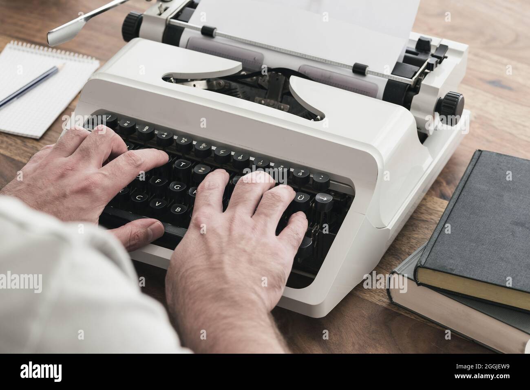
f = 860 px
Depth to the spiral binding, please.
A) 97.4 centimeters
B) 202.2 centimeters
C) 46.9 centimeters
A)
Depth to the spot at pixel [520, 251], please.
A) 64.8 centimeters
B) 32.8 centimeters
C) 16.6 centimeters
D) 128.1 centimeters
A)
Depth to the typewriter keyboard, please.
A) 72.6 centimeters
B) 294.3 centimeters
C) 146.2 centimeters
A)
